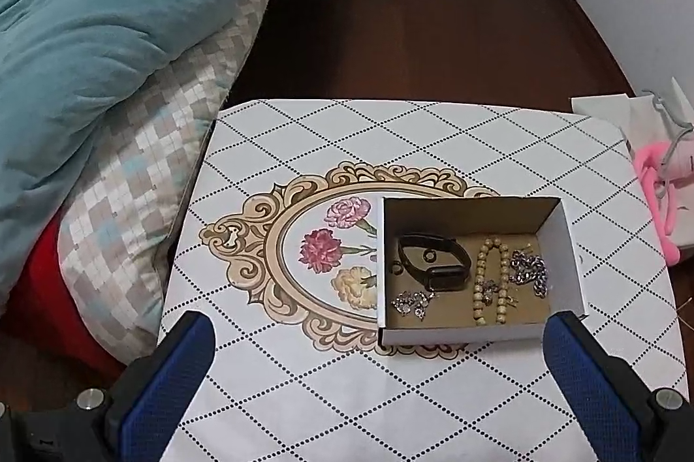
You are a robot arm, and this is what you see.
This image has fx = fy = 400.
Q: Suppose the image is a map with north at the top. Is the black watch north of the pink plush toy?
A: no
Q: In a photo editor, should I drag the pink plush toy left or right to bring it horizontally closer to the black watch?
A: left
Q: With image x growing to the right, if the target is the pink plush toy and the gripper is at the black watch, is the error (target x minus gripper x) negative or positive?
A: positive
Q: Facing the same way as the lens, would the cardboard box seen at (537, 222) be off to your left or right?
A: right
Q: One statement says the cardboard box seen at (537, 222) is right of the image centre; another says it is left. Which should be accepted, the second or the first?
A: the first
